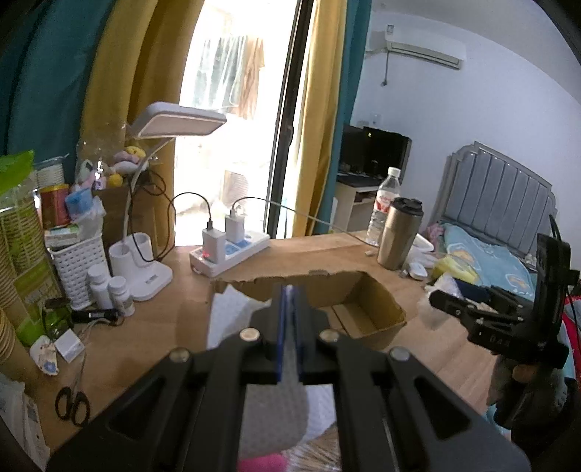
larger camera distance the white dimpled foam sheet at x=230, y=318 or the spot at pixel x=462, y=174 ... spot at pixel x=462, y=174
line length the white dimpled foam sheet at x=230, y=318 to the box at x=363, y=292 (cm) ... 31.4
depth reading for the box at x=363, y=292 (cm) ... 38.2
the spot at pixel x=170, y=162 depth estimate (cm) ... 46.6
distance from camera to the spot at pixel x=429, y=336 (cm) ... 32.5
